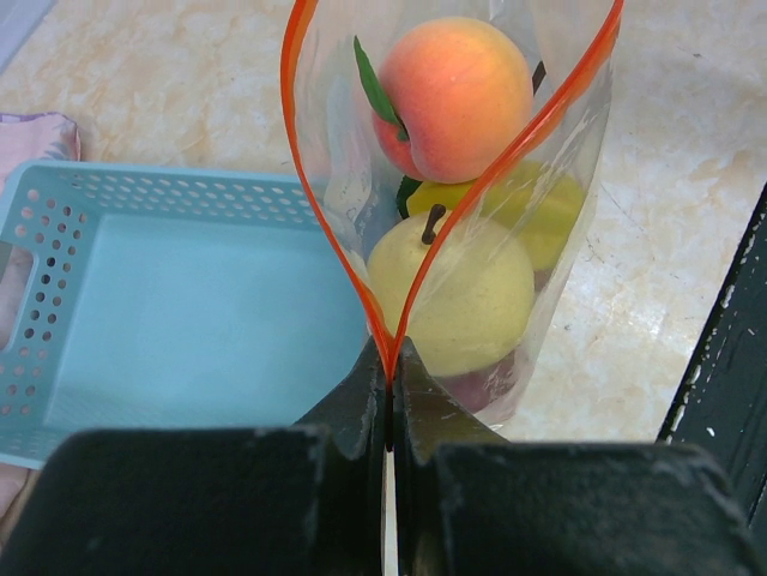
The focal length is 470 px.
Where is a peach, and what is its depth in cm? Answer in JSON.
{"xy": [453, 78], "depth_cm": 18.8}
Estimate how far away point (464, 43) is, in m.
0.189
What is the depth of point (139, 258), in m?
0.407
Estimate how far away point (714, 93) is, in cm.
38.1
